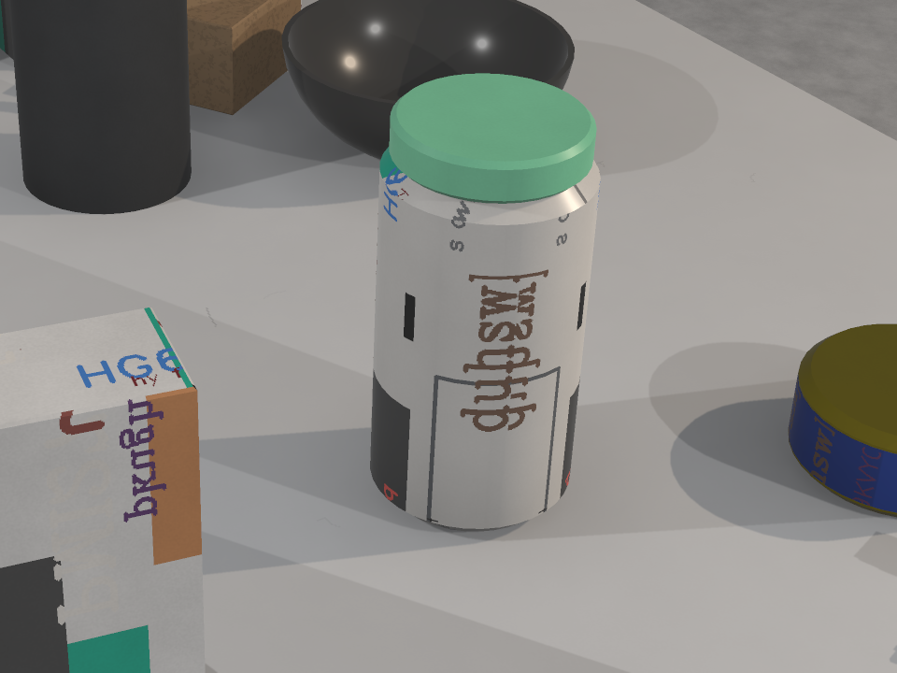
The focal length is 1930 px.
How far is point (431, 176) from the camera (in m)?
0.607
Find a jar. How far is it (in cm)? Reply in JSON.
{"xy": [481, 298], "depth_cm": 62.1}
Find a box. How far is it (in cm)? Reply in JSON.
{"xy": [234, 50], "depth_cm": 92.5}
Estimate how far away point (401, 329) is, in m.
0.642
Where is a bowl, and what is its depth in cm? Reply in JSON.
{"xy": [410, 55], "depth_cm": 96.5}
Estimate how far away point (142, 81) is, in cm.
82.8
